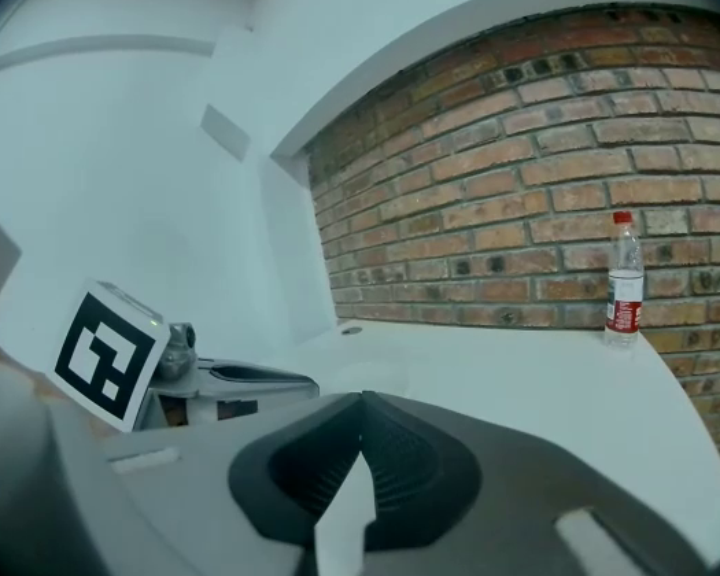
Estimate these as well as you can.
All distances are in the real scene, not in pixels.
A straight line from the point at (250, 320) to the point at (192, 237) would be 14.0 inches long.
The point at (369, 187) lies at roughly 23.0 inches from the camera.
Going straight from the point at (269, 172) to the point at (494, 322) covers 33.3 inches.
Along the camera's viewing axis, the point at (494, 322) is 16.7 inches out.
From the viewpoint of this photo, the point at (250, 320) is 28.0 inches away.
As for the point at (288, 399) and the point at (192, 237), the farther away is the point at (192, 237).
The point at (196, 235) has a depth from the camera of 23.9 inches.
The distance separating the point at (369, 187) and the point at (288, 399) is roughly 23.3 inches.
